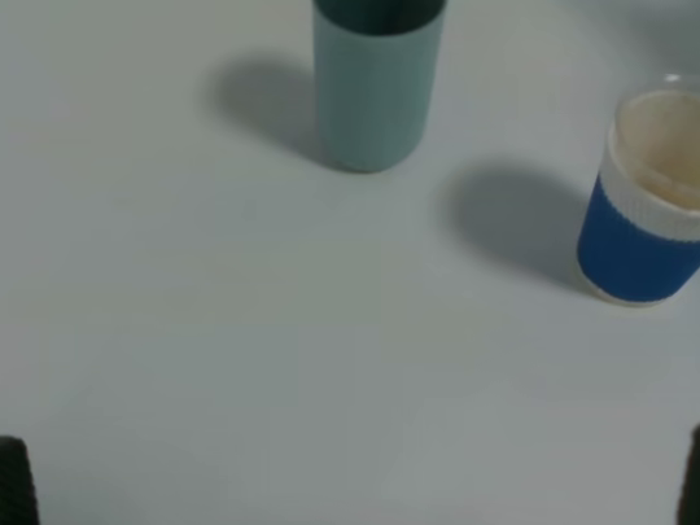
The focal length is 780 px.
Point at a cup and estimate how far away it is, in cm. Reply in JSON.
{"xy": [377, 38], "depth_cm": 35.7}
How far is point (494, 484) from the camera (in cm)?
34.4
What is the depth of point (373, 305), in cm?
39.7
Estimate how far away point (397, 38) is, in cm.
35.8
